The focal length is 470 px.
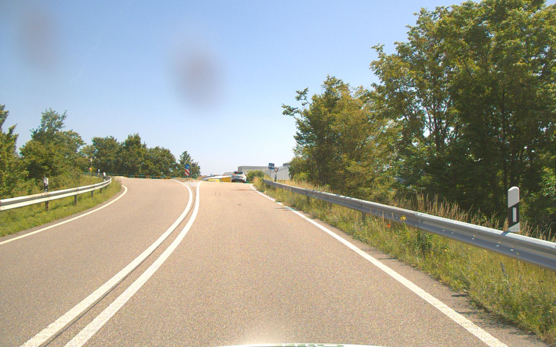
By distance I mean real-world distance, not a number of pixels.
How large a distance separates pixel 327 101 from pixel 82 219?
76.0ft

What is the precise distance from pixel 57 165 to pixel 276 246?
27.7m

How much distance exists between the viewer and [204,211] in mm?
18045

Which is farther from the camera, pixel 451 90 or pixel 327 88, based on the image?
pixel 327 88

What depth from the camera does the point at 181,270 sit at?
7274mm

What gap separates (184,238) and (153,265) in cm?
308

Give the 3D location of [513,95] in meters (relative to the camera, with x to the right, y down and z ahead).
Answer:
(6.75, -2.09, 13.68)

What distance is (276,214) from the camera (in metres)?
16.7

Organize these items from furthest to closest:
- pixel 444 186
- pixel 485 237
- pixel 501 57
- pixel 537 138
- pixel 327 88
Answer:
pixel 327 88 > pixel 444 186 > pixel 537 138 > pixel 501 57 > pixel 485 237

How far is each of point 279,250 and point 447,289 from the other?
12.9 feet

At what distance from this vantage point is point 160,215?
1629cm

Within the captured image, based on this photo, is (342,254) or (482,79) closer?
(342,254)

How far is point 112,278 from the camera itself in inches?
269

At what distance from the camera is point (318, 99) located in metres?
42.1

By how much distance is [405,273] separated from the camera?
700 centimetres

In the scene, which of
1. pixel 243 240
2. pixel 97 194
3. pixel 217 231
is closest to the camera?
pixel 243 240

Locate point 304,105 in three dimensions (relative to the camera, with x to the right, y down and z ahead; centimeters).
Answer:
(165, -464, 3519)

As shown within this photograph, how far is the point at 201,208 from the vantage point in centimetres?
1917

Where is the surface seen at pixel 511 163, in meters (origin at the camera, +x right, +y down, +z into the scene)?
(7.72, -0.24, 15.78)

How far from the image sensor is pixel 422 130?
22490 millimetres

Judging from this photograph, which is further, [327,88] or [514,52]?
[327,88]

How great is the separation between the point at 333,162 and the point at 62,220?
2417cm

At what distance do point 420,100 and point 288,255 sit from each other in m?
11.8
